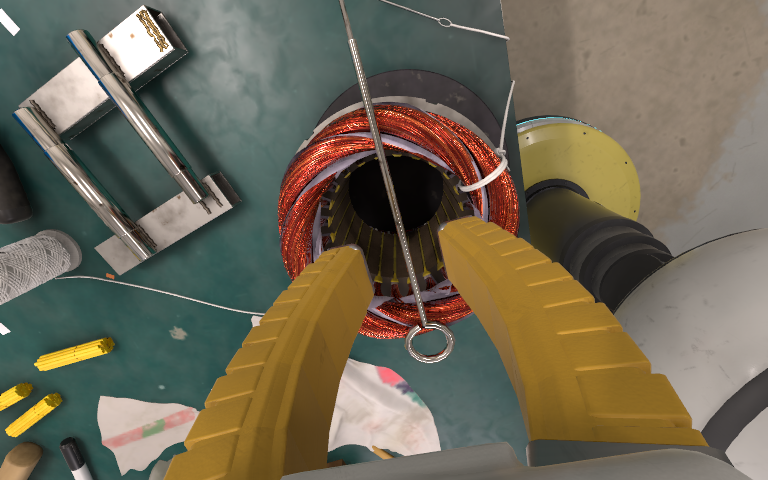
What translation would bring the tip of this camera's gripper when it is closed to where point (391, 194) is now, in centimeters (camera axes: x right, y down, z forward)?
(-0.6, -3.5, 1.9)

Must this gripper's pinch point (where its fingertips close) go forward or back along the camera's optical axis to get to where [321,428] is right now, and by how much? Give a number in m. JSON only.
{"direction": "back", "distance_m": 0.071}

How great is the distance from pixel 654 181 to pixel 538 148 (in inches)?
22.28

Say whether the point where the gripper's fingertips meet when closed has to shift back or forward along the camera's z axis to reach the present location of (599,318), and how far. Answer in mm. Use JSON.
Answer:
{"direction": "back", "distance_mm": 91}

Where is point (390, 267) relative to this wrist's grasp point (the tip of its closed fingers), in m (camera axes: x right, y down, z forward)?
(-0.005, 0.010, 0.100)

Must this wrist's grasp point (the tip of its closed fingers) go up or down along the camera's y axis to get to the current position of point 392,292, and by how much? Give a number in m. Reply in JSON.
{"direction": "down", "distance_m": 0.026}

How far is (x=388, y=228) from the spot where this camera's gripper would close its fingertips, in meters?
0.202

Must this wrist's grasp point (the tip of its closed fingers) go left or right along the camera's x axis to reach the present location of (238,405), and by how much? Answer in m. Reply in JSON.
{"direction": "left", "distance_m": 0.044}

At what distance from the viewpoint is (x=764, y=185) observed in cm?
110.0

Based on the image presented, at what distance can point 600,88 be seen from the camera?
101.6 centimetres

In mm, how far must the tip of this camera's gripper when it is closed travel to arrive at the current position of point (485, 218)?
64

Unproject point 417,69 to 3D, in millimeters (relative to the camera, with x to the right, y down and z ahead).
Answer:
(30, -152, 315)

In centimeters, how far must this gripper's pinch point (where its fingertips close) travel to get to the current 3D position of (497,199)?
6.5

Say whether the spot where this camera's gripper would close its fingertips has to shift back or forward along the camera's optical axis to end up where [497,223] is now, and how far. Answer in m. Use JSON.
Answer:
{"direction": "forward", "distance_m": 0.029}

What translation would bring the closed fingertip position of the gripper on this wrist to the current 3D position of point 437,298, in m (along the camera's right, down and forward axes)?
(0.024, 0.027, 0.058)

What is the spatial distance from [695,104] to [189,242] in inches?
52.94

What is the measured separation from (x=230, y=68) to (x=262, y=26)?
49 mm

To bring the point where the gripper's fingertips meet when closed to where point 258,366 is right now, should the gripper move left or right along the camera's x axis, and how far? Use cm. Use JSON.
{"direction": "left", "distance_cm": 4.4}

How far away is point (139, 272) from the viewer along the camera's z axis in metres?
0.415

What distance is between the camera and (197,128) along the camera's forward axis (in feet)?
1.160
